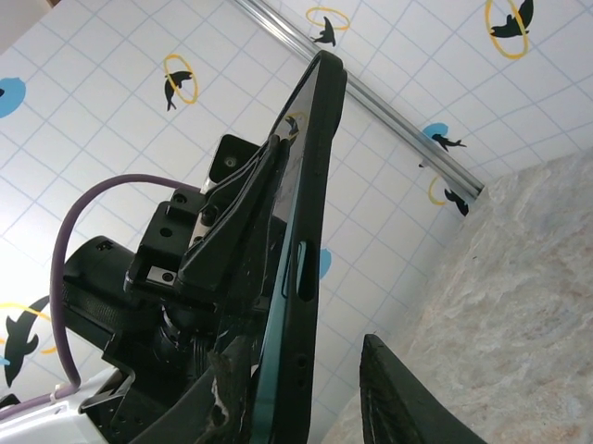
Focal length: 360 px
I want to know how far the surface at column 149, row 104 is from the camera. 74.5 cm
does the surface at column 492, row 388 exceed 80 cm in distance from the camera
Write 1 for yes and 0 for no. 0
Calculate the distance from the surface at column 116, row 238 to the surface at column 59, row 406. 45.1 cm
